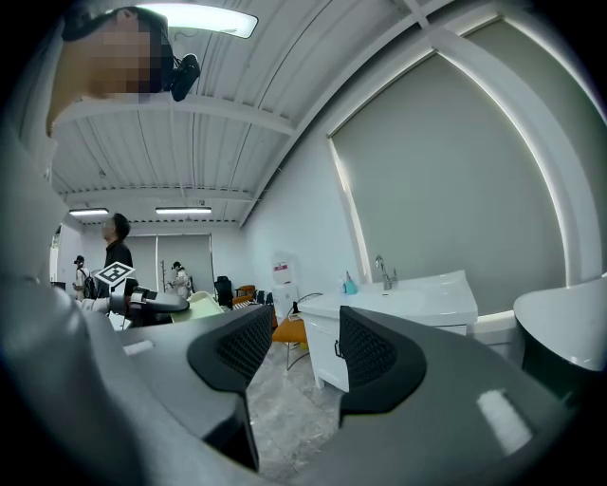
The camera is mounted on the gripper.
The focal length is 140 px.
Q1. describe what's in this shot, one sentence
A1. A fisheye view past two black gripper jaws into a bright white room with a white basin cabinet by a covered window, a few people and chairs further back, and someone's blurred-out face at the top left.

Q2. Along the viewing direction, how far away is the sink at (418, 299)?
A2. approx. 0.59 m

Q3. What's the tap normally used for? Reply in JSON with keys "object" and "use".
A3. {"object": "tap", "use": "turning a flow of water on and off, e.g. for washing"}

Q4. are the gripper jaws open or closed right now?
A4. open, with a gap between them

